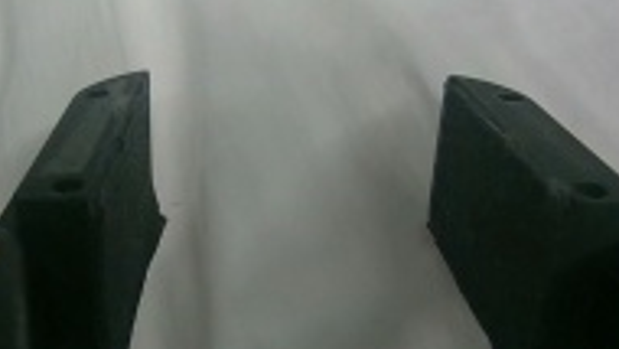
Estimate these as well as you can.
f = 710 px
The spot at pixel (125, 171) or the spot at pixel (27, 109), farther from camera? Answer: spot at pixel (27, 109)
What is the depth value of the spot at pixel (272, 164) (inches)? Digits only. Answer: 4.9
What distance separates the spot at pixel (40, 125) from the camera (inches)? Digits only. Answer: 4.8
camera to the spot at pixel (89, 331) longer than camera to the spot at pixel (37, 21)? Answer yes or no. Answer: No.
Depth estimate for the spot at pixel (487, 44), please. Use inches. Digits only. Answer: 6.0
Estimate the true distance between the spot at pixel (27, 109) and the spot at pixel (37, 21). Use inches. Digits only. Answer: 0.9
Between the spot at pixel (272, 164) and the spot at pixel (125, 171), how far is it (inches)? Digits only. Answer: 1.6
